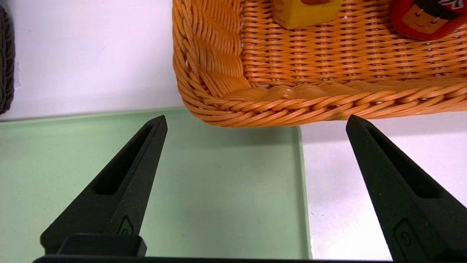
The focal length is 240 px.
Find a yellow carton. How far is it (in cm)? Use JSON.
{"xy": [296, 13], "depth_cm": 19.6}
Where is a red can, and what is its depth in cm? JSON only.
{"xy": [425, 19], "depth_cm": 17.5}
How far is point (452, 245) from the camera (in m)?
0.062
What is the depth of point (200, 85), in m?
0.151
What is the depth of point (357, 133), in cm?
11.6
